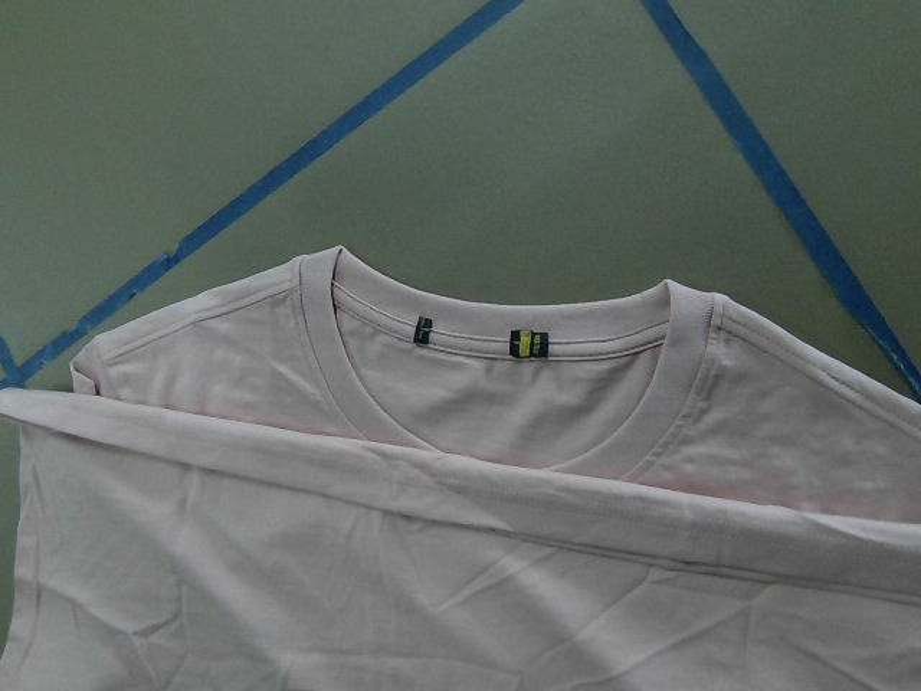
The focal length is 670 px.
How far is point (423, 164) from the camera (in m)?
0.31
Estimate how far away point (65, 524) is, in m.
0.37
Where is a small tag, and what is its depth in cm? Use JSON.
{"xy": [525, 344], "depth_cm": 29.7}
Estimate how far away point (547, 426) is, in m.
0.29
